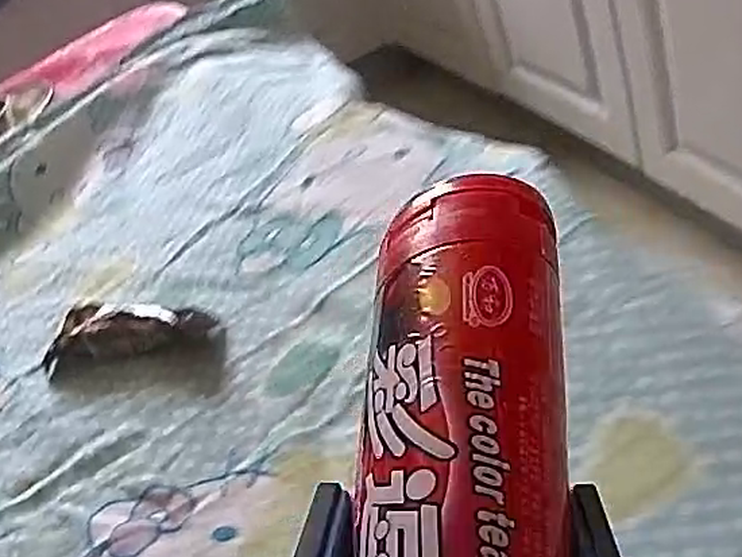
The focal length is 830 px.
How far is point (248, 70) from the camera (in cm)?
46.1
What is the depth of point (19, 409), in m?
0.280
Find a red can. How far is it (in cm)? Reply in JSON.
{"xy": [464, 470], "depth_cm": 10.3}
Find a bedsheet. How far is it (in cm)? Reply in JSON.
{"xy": [140, 503], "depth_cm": 23.2}
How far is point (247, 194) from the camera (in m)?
0.348
